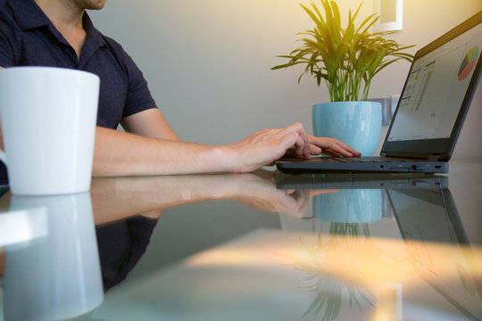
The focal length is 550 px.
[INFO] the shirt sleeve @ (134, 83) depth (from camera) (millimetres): 1111
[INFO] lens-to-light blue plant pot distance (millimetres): 977
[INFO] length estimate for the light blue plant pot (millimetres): 128
